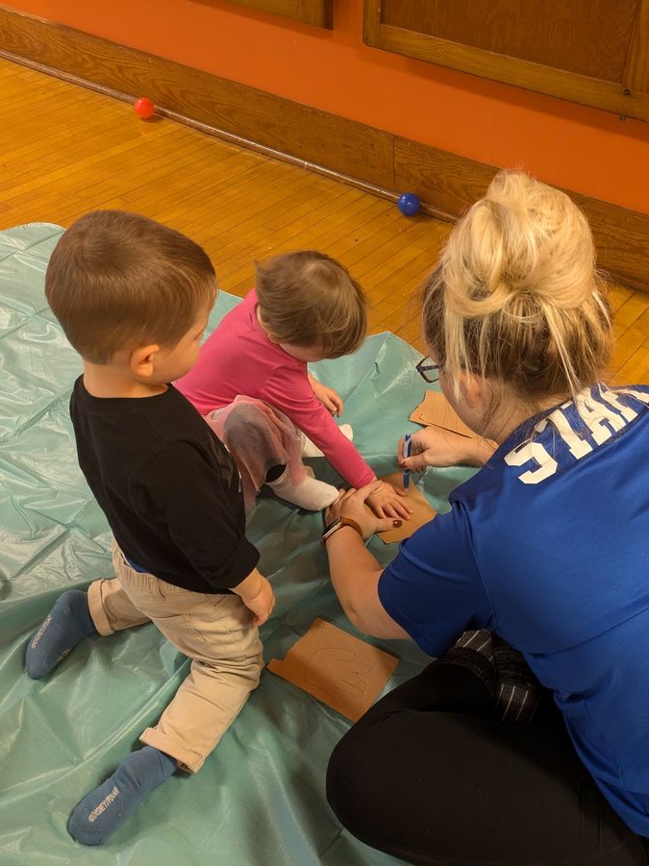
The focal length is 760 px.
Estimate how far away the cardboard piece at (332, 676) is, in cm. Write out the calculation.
Opposite edges: (294, 643), (379, 695)
Actual span ~ 18.3 cm
Apparent span = sqrt((379 - 294)**2 + (695 - 643)**2) = 100 px
Depth = focal length * actual span / apparent span = 760 * 18.3 / 100 = 139.1 cm
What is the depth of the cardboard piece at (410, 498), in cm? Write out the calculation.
Opposite edges: (399, 470), (399, 542)
Actual span ~ 15.8 cm
Apparent span = 542 - 470 = 72 px
Depth = focal length * actual span / apparent span = 760 * 15.8 / 72 = 166.8 cm
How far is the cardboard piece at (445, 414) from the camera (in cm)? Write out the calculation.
Opposite edges: (409, 419), (476, 434)
Actual span ~ 17.0 cm
Apparent span = sqrt((476 - 409)**2 + (434 - 419)**2) = 69 px
Depth = focal length * actual span / apparent span = 760 * 17.0 / 69 = 187.2 cm
